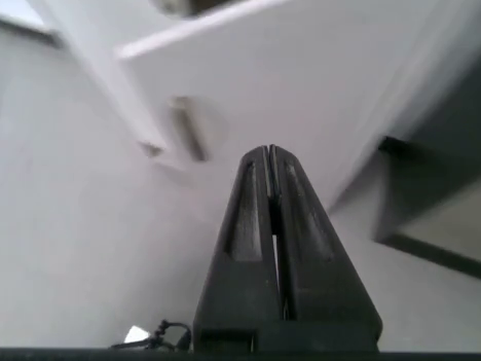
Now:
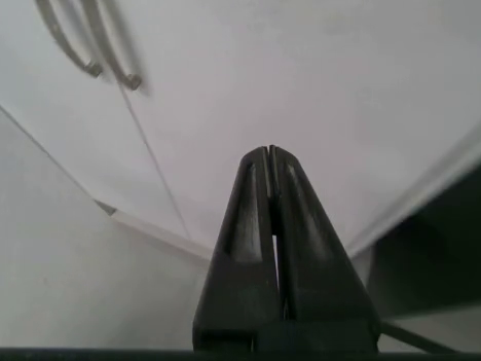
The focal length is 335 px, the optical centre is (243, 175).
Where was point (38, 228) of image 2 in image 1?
[97, 169]
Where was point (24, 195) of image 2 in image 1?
[82, 142]
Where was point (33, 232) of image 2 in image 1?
[93, 172]
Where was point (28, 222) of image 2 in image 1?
[88, 164]
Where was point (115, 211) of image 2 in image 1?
[160, 153]
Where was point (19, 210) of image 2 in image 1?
[79, 154]
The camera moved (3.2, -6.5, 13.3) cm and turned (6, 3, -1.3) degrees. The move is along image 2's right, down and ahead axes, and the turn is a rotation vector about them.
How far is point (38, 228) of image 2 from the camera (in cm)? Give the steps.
Same point in image 1: (97, 169)
Lens distortion: small
Without the rotation = (97, 169) rotated by (-6, -3, 1.3) degrees = (75, 201)
Disparity in x = 75 - 38 = 37 px
Pixels from centre = 75 - 243 = -168 px
Depth = (focal length * move right - pixels from centre * move ahead) / disparity = (335 * 3.2 - (-168) * 13.3) / 37 = (1072 - (-2234.4)) / 37 = 3306.4 / 37 = 89.4 cm
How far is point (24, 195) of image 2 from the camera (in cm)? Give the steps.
Same point in image 1: (82, 142)
Lens distortion: small
Without the rotation = (82, 142) rotated by (-6, -3, 1.3) degrees = (61, 173)
Disparity in x = 61 - 24 = 37 px
Pixels from centre = 61 - 243 = -182 px
Depth = (focal length * move right - pixels from centre * move ahead) / disparity = (335 * 3.2 - (-182) * 13.3) / 37 = (1072 - (-2420.6)) / 37 = 3492.6 / 37 = 94.4 cm
